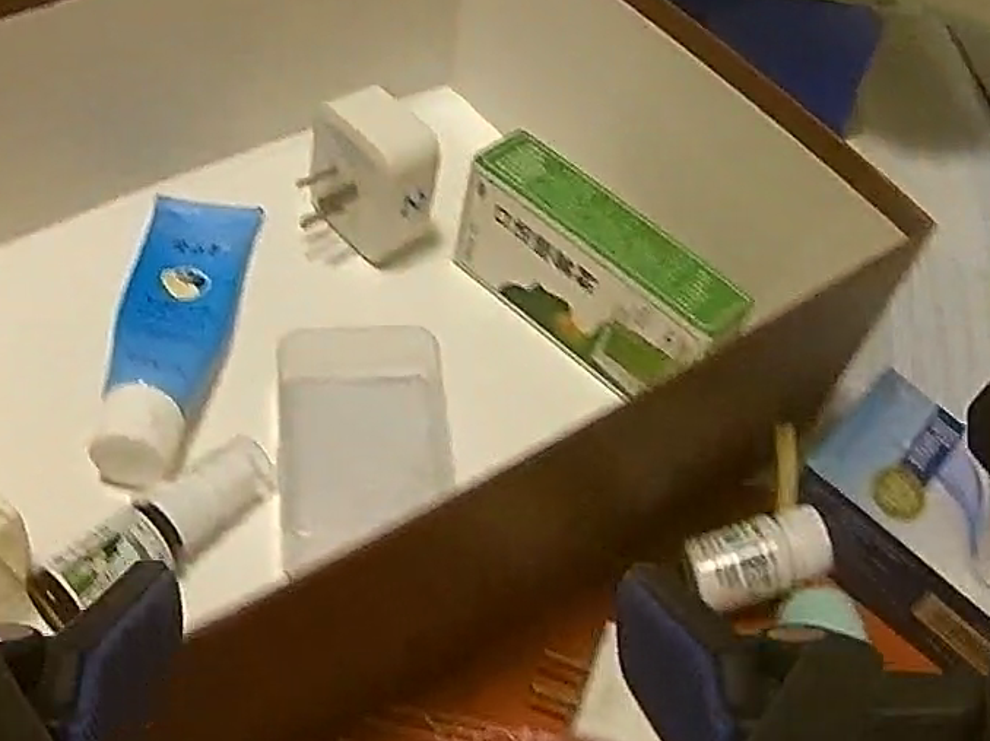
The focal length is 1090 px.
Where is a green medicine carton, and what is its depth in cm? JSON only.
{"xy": [597, 260], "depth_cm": 37.8}
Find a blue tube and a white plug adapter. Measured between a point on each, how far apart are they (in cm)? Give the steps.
Blue tube: at (170, 327), depth ~ 39.1 cm
White plug adapter: at (373, 171), depth ~ 40.6 cm
Gap across the image ~ 9.4 cm
Depth gap = 40.6 - 39.1 = 1.5 cm
Straight-line distance = sqrt(gap across the image**2 + depth gap**2) = sqrt(9.4**2 + 1.5**2) = 9.5 cm
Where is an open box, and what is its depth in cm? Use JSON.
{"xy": [503, 559], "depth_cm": 28.0}
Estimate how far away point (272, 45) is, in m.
0.44
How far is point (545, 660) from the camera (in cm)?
33.6
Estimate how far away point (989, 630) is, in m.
0.32
